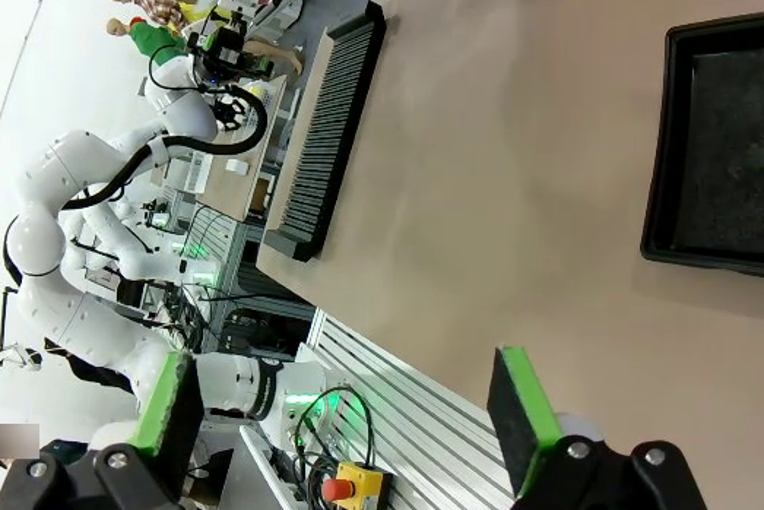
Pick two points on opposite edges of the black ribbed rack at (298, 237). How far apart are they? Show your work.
True size ≈ 47.9 cm
Edge pixels: (288, 256), (368, 3)
Size in pixels = sqrt((368 - 288)^2 + (256 - 3)^2) = 265 px
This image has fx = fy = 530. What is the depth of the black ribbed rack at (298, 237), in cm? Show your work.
Distance = focal length * true size / size in pixels = 530 * 47.9 / 265 = 95.8 cm
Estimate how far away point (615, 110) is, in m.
0.43
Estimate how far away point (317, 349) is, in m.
1.12
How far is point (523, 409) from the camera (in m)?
0.11
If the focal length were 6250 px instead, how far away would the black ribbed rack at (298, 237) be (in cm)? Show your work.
Distance = focal length * true size / size in pixels = 6250 * 47.9 / 265 = 1129.7 cm
